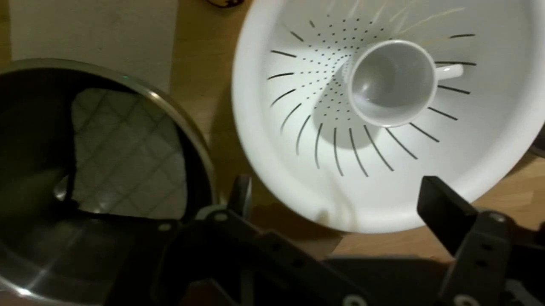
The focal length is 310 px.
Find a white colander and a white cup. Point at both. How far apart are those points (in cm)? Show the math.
White colander: at (341, 167), depth ≈ 36.4 cm
White cup: at (392, 75), depth ≈ 37.4 cm
Offset in the image plane ≈ 12.6 cm
Depth offset = 37.4 − 36.4 = 1.0 cm
Straight-line distance = √(offset in the image plane² + depth offset²) = √(12.6² + 1.0²) = 12.6 cm
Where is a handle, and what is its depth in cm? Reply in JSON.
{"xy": [451, 71], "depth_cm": 31.5}
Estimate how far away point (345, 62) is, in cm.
38.5
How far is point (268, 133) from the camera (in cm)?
26.6
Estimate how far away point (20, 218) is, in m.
0.342
